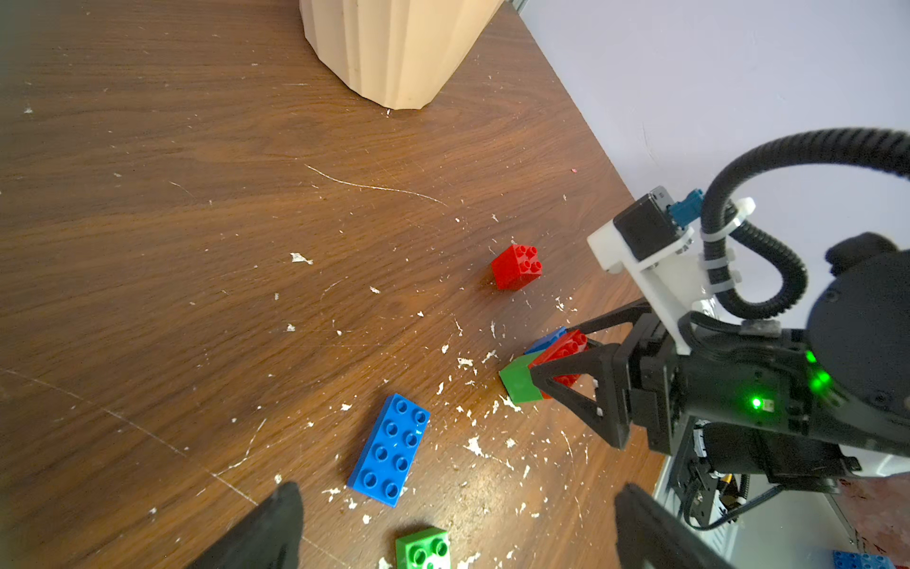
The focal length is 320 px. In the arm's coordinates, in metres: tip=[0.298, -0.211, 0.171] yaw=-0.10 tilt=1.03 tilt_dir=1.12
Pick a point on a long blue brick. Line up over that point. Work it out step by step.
Long blue brick: at (377, 479)
Going straight down, the gripper lands at: (340, 480)
Offset right in the picture: about 0.018 m
Offset up in the picture: about 0.001 m
Picture right, in the arm's axes = (cos(yaw), sin(yaw)) = (cos(-0.10), sin(-0.10)) = (0.995, -0.100)
Picture up, in the arm's axes = (-sin(yaw), cos(yaw)) = (0.100, 0.995)
Move = offset right * picture right + offset up * picture up = 0.018 * (0.995, -0.100) + 0.001 * (0.100, 0.995) = (0.018, -0.001) m
New position = tip + move = (0.298, -0.211) + (0.018, -0.001) = (0.316, -0.212) m
Distance to move = sqrt(0.018^2 + (-0.001)^2) = 0.018 m
Already lined up (within 0.02 m)? 0.018 < 0.02, so yes
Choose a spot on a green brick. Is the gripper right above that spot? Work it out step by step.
Green brick: at (422, 550)
Going straight down, the gripper lands at: (340, 480)
Offset right in the picture: about 0.052 m
Offset up in the picture: about -0.037 m
Picture right, in the arm's axes = (cos(yaw), sin(yaw)) = (cos(-0.10), sin(-0.10)) = (0.995, -0.100)
Picture up, in the arm's axes = (-sin(yaw), cos(yaw)) = (0.100, 0.995)
Move = offset right * picture right + offset up * picture up = 0.052 * (0.995, -0.100) + (-0.037) * (0.100, 0.995) = (0.048, -0.042) m
New position = tip + move = (0.298, -0.211) + (0.048, -0.042) = (0.346, -0.253) m
Distance to move = sqrt(0.048^2 + (-0.042)^2) = 0.064 m
Lined up (within 0.02 m)? 0.064 >= 0.02, so no
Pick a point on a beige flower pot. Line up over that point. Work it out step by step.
Beige flower pot: at (393, 46)
Going straight down, the gripper lands at: (340, 480)
Offset right in the picture: about -0.022 m, ignoring height (the point only appears right of the landing spot because of the viewpoint)
Offset up in the picture: about 0.320 m
Picture right, in the arm's axes = (cos(yaw), sin(yaw)) = (cos(-0.10), sin(-0.10)) = (0.995, -0.100)
Picture up, in the arm's axes = (-sin(yaw), cos(yaw)) = (0.100, 0.995)
Move = offset right * picture right + offset up * picture up = -0.022 * (0.995, -0.100) + 0.320 * (0.100, 0.995) = (0.010, 0.321) m
New position = tip + move = (0.298, -0.211) + (0.010, 0.321) = (0.308, 0.110) m
Distance to move = sqrt(0.010^2 + 0.321^2) = 0.321 m
Already lined up (within 0.02 m)? 0.321 >= 0.02, so no
